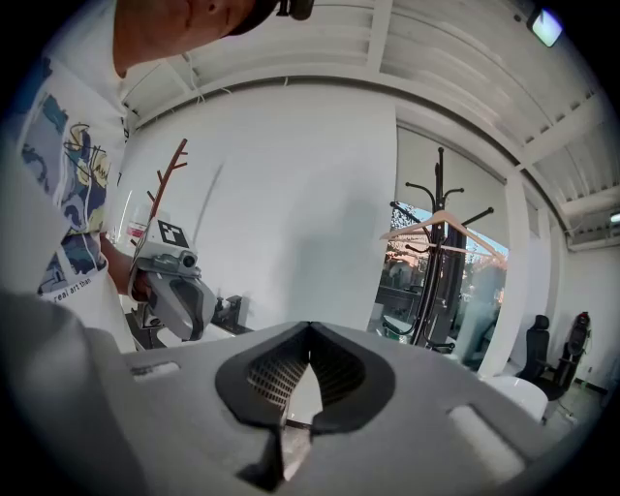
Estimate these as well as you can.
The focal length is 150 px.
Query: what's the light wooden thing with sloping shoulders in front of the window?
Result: a clothes hanger
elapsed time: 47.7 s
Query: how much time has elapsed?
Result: 47.7 seconds
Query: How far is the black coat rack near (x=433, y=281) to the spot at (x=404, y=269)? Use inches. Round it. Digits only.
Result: 25
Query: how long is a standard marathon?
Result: about 42.2 km
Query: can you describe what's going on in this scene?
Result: a gripper is in the foreground of a bright white room, and a person in a printed white shirt stands on the left holding another gripper-like device. there's a coat rack with a wooden hanger in front of a window, and an office chair further back on the right.
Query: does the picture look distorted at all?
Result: yes, it has a strong fisheye look with curved lines and dark corners.
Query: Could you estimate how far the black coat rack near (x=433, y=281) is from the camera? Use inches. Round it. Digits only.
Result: 17
